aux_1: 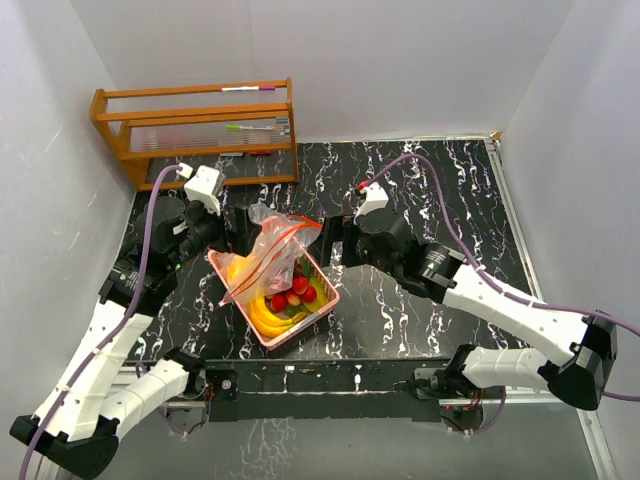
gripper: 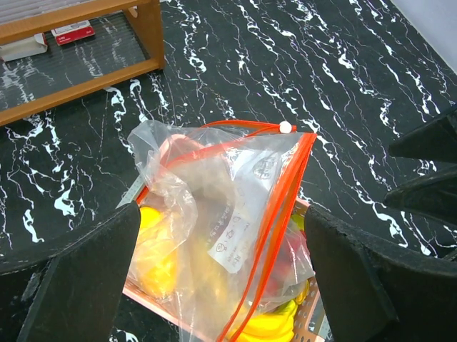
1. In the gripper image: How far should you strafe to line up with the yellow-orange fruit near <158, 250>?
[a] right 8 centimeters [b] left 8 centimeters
[b] left 8 centimeters
